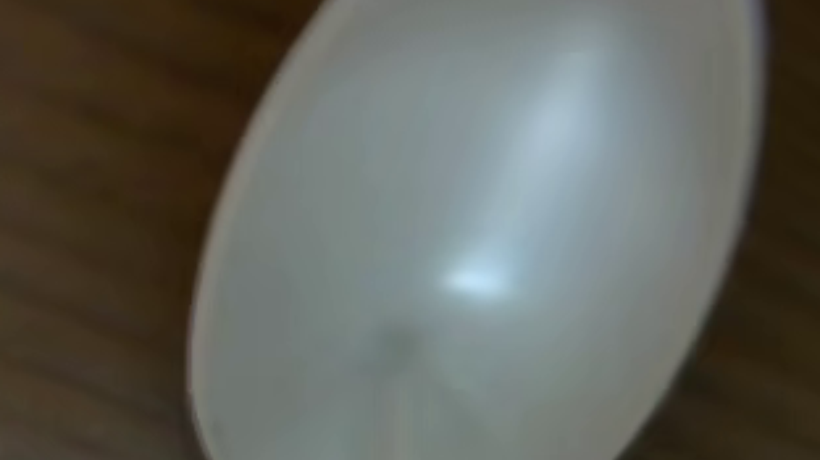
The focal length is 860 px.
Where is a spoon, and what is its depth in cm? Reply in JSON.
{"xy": [474, 230], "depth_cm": 7.0}
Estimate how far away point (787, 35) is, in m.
0.067
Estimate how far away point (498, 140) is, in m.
0.066
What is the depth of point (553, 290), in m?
0.072
